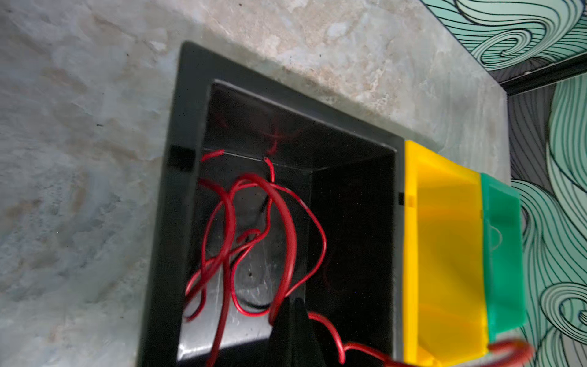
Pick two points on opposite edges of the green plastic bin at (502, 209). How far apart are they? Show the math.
Real size ≈ 15.1 cm
Edge pixels: (499, 181), (506, 330)
Apparent size = √((506 − 499)² + (330 − 181)²) = 149 px
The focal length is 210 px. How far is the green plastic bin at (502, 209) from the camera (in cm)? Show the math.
Distance from the camera = focal length × real size ÷ apparent size = 210 × 15.1 ÷ 149 = 21.3 cm
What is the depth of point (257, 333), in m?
0.146
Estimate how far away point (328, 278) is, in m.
0.147
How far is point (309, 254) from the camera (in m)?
0.165
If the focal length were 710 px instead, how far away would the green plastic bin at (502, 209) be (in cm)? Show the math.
Distance from the camera = focal length × real size ÷ apparent size = 710 × 15.1 ÷ 149 = 72.0 cm
